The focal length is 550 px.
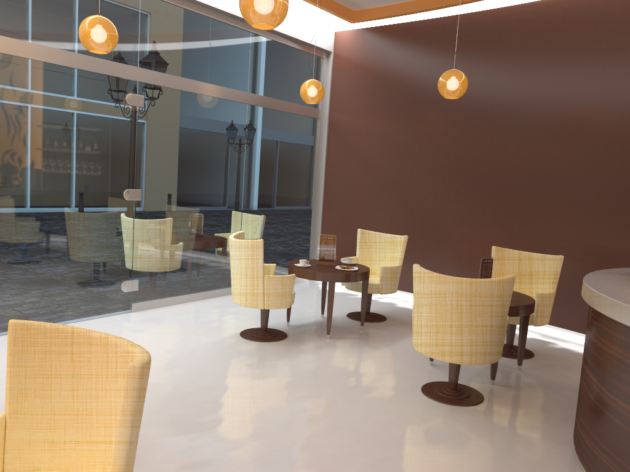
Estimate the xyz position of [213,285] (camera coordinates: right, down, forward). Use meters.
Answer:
(-1.29, 0.63, 6.96)

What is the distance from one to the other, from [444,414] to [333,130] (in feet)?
17.4

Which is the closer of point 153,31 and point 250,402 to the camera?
point 250,402

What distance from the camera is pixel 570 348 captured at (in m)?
5.74

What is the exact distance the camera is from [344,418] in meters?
3.71

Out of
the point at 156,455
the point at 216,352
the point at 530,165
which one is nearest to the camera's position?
the point at 156,455

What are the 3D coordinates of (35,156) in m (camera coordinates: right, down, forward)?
(-2.56, -0.73, 5.01)

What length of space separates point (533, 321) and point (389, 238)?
2.04 m

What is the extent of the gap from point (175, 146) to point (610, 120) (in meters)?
4.72

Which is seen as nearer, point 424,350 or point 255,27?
point 255,27

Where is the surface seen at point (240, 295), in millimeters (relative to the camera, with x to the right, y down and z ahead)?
(-705, 565, 5192)

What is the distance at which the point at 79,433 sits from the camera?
6.68 feet

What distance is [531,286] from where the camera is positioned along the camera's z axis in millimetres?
5618

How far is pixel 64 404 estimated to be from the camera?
205cm

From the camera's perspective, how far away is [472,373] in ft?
15.6

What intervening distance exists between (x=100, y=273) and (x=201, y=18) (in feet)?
10.2

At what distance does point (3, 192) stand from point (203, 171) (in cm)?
231

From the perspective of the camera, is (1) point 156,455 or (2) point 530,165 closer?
(1) point 156,455

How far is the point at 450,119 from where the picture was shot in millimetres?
7110

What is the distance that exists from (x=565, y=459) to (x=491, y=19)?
5.27 meters

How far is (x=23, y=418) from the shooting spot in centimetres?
202

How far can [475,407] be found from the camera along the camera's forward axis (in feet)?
13.2

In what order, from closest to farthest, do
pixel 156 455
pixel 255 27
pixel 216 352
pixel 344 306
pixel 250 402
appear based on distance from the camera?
pixel 156 455, pixel 255 27, pixel 250 402, pixel 216 352, pixel 344 306
